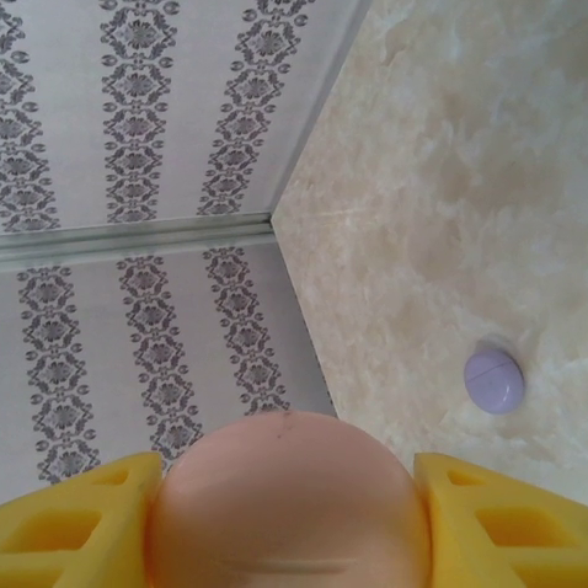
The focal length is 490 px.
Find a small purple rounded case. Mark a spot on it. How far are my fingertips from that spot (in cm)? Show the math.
Where the fingertips would meet: pixel (290, 480), depth ~ 9.3 cm
Small purple rounded case: pixel (495, 378), depth ~ 35.9 cm
Ahead = object depth - fingertip depth = 35.9 - 9.3 = 26.6 cm
Right of the fingertips ~ 15.5 cm
Down from the fingertips ~ 2.5 cm
Straight-line distance = sqrt(ahead**2 + right**2 + down**2) = sqrt(26.6**2 + 15.5**2 + 2.5**2) = 30.9 cm
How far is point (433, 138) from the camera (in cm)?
40.6
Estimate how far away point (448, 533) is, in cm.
7.0
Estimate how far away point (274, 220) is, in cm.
75.0
